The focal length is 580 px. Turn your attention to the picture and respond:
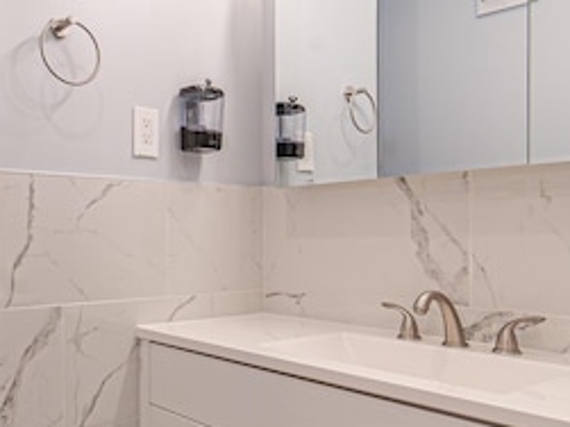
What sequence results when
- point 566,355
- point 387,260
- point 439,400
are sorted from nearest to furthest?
point 439,400 < point 566,355 < point 387,260

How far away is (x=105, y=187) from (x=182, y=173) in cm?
27

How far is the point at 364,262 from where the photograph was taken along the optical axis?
1656mm

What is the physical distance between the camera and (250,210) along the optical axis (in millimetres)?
1851

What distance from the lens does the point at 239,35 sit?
183cm

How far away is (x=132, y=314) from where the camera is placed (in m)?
1.47

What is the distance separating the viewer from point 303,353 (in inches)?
56.3

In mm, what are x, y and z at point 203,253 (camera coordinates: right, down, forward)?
(-248, 118, 1682)

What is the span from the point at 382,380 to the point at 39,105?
0.96 m

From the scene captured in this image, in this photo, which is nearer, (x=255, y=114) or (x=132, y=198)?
(x=132, y=198)

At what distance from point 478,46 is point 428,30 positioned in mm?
136

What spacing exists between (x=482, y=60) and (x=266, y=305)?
87cm

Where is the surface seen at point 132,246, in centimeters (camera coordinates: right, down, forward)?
(-41, 9, 149)

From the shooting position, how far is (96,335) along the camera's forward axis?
1.39 m

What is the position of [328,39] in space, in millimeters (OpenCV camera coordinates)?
(95, -485, 1759)

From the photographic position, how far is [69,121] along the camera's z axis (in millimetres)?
1377

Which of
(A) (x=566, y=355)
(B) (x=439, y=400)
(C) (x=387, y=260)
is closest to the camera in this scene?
(B) (x=439, y=400)

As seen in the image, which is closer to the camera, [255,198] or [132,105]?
[132,105]

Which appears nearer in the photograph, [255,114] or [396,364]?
[396,364]

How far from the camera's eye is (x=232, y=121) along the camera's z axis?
181 centimetres

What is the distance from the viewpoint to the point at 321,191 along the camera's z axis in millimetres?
1766

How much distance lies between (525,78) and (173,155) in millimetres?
835

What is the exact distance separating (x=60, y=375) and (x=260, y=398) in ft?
1.67
